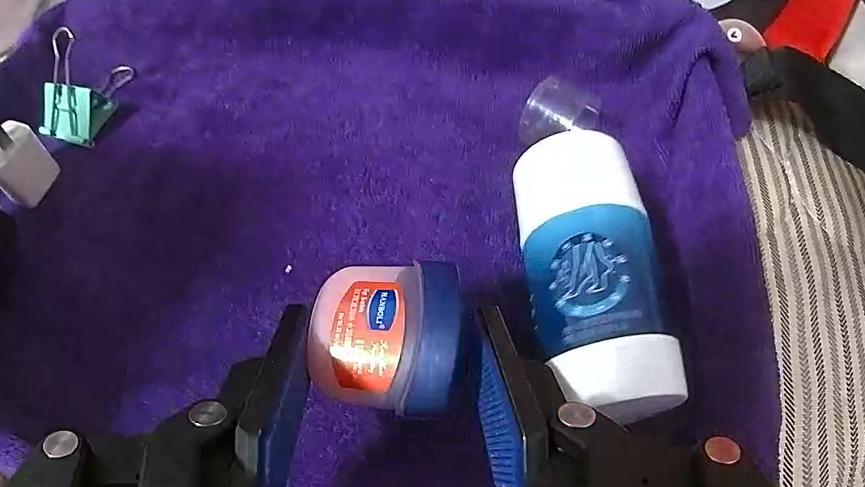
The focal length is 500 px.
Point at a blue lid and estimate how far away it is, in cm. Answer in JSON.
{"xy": [438, 364], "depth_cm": 9.7}
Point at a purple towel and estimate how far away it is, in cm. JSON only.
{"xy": [312, 130], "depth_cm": 18.7}
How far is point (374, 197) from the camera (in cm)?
16.5
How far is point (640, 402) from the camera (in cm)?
9.0
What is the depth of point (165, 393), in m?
0.128
